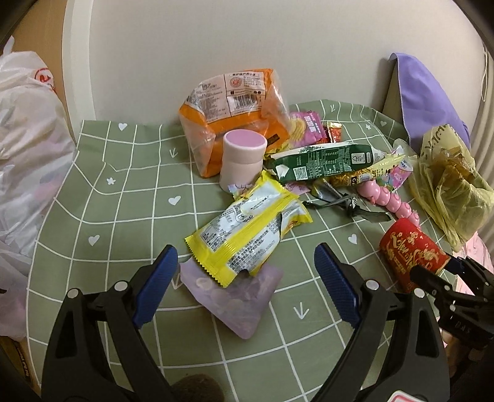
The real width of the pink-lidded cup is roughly 45 millimeters.
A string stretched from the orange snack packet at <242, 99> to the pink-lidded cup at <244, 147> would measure 86 millimeters.
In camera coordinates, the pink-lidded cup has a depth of 189 millimeters.
